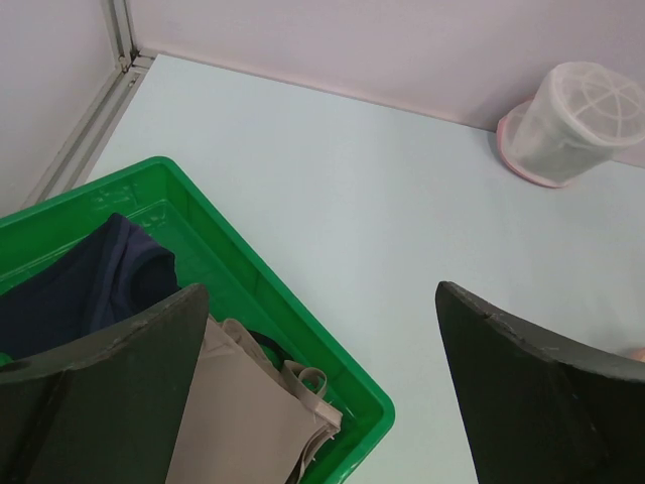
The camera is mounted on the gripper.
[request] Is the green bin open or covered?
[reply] Open
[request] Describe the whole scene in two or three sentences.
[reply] A white tabletop is seen from above between two dark gripper fingers. On the left is a green bin holding a dark navy cloth and a tan-beige fabric item with straps or loops. A translucent, whitish container with a pinkish rim stands at the upper right near a pale wall.
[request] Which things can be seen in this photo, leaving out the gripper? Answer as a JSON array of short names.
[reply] ["green bin", "dark navy cloth", "tan-beige fabric item", "translucent container", "white tabletop", "pale wall", "metal frame"]
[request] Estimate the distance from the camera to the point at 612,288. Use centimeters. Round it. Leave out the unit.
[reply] 55
